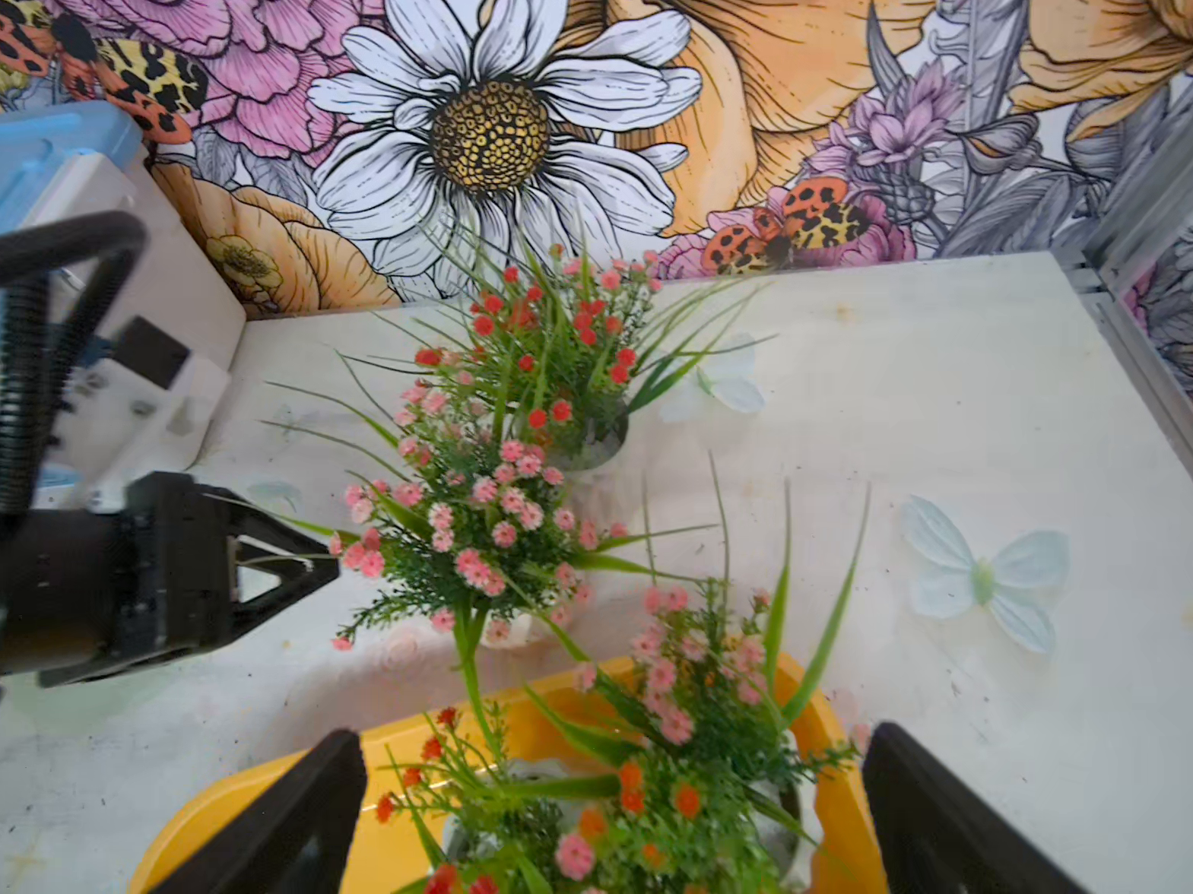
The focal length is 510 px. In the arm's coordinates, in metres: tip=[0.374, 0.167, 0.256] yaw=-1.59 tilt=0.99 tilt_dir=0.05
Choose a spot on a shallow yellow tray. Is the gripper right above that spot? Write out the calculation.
Shallow yellow tray: at (385, 860)
Going straight down, the gripper lands at: (636, 763)
Error right in the picture ≈ -0.155 m
Error up in the picture ≈ -0.045 m
Picture right, in the arm's axes = (cos(yaw), sin(yaw)) = (cos(-1.59), sin(-1.59)) = (-0.019, -1.000)
Picture up, in the arm's axes = (-sin(yaw), cos(yaw)) = (1.000, -0.019)
Move = error right × picture right + error up × picture up = -0.155 × (-0.019, -1.000) + (-0.045) × (1.000, -0.019) = (-0.042, 0.156) m
New position = tip + move = (0.374, 0.167) + (-0.042, 0.156) = (0.332, 0.323) m
Distance to move = √((-0.042)² + 0.156²) = 0.162 m
Lined up (within 0.02 m)? 0.162 ≥ 0.02, so no
